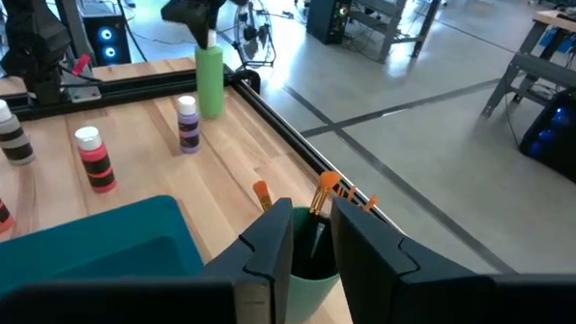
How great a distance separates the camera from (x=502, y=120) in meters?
2.646

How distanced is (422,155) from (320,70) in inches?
51.57

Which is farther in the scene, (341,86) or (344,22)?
(344,22)

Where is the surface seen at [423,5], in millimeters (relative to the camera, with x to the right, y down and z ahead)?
(1542, -1776, 3527)

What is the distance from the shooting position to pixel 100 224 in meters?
0.363

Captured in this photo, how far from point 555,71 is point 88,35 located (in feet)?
10.387

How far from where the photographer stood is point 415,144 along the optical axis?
2212 millimetres

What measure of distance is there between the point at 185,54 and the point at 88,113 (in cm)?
243.1

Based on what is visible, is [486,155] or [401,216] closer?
[401,216]

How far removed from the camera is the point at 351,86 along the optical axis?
2772 mm

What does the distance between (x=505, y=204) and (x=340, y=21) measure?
8.007ft

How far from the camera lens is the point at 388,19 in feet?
10.789

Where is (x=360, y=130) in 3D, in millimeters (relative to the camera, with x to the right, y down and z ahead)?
(524, -230, 2262)

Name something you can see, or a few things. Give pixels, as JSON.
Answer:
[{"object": "wooden-handled brushes", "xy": [326, 193]}]

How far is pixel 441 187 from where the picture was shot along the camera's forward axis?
6.231 ft

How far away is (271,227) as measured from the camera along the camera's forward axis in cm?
8.1

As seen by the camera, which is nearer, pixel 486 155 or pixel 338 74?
pixel 486 155

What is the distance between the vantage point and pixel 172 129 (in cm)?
60.2
